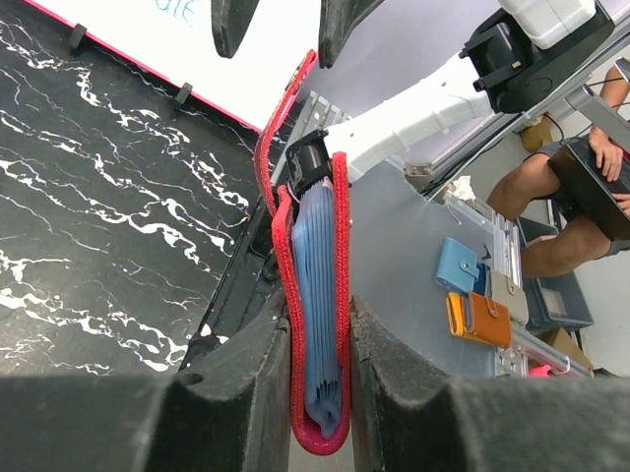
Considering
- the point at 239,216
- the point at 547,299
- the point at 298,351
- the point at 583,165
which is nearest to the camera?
the point at 298,351

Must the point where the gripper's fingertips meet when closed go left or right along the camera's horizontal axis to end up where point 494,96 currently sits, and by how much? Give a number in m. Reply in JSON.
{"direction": "right", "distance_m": 0.193}

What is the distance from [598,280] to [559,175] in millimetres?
1478

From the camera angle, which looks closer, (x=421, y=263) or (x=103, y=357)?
(x=103, y=357)

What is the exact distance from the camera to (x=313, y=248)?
113 mm

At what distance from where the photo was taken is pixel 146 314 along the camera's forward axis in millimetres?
483

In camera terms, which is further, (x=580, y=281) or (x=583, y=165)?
(x=580, y=281)

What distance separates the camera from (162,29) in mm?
605

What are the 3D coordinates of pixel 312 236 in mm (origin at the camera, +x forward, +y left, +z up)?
(113, 1, 0)

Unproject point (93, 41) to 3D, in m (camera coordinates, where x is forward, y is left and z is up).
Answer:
(0.618, 0.319, 0.280)

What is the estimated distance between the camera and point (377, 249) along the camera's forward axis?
0.727m

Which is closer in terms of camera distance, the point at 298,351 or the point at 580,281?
the point at 298,351

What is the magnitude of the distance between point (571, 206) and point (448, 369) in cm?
99.5

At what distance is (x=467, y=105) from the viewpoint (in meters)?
0.468

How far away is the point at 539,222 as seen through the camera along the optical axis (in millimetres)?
2571

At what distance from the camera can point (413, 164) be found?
88.0 centimetres

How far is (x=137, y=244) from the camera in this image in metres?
0.516

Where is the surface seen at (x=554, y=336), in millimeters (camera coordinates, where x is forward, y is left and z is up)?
(2086, -1207, -508)

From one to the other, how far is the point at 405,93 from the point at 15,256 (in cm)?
45.7

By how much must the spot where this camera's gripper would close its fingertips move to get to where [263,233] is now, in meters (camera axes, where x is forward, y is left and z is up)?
(0.467, 0.076, 0.022)

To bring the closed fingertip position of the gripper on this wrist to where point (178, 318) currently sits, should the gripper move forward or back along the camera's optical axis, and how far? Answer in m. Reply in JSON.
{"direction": "forward", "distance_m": 0.351}

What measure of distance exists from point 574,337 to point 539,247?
1.202m

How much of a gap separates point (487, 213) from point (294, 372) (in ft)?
3.190

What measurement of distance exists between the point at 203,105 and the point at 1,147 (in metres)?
0.280

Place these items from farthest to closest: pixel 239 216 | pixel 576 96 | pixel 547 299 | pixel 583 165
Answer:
pixel 547 299 > pixel 583 165 > pixel 576 96 > pixel 239 216

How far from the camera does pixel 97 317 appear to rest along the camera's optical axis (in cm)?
45.6

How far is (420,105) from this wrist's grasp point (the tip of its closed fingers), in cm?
38.9
